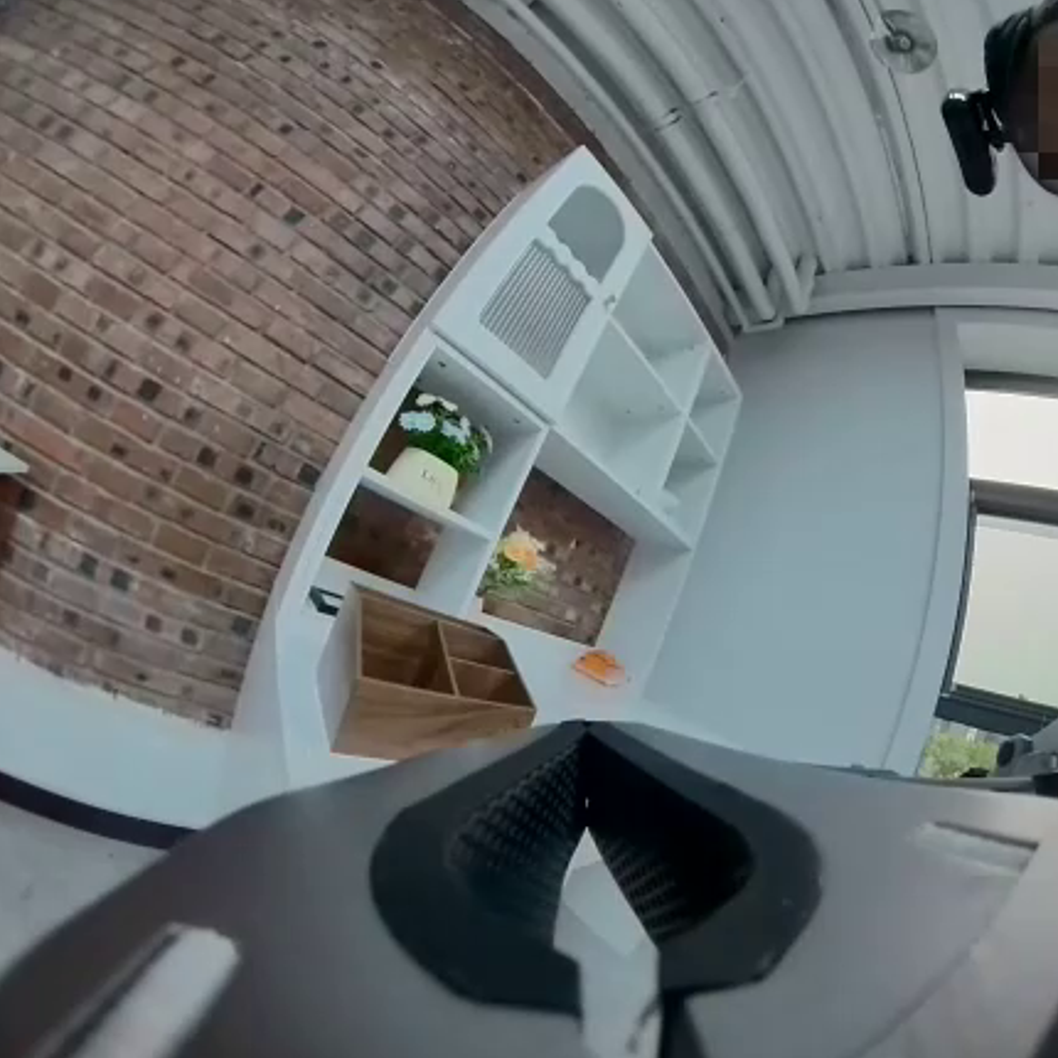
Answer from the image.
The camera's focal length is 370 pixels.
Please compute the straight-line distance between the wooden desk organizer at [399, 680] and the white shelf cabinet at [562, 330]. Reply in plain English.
Looks like 0.700 meters.

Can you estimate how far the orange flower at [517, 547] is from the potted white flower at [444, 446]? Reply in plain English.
Approximately 0.256 meters.

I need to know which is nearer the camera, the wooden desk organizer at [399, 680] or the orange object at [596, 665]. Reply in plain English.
That's the wooden desk organizer.

